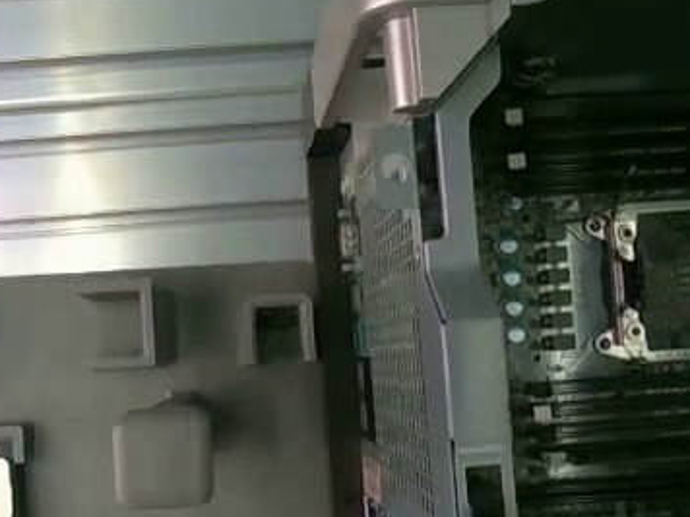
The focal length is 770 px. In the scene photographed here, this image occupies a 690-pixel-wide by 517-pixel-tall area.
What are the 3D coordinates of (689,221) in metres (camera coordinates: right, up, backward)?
(0.162, 0.016, -0.387)

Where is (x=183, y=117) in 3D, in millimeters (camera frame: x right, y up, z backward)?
(-81, 70, -380)

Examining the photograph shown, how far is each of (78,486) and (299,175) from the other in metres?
0.185

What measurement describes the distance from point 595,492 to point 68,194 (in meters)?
0.289

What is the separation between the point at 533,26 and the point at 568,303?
0.135 meters

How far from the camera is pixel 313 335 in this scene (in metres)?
0.331

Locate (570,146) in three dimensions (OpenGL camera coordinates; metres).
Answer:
(0.106, 0.052, -0.385)

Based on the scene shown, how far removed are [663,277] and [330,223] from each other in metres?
0.160

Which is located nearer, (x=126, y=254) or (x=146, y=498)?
(x=146, y=498)

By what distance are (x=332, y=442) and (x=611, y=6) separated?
8.30 inches

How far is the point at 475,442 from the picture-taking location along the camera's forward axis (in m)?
0.209

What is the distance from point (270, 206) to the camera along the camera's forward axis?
380 millimetres

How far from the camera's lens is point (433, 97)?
22.5cm

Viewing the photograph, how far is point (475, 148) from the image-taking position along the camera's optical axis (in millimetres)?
382

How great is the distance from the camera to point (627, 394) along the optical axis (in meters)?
0.374

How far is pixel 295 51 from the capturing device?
39.2cm

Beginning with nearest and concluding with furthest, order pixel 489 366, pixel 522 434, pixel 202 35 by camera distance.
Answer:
pixel 489 366 < pixel 522 434 < pixel 202 35

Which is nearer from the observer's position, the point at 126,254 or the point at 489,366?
the point at 489,366

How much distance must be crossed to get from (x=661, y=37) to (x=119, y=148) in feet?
0.794

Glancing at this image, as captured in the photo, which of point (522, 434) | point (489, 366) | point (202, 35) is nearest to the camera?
point (489, 366)

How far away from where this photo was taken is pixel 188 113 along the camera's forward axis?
1.249 ft

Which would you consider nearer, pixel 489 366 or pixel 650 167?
pixel 489 366

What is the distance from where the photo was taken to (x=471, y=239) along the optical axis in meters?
0.232
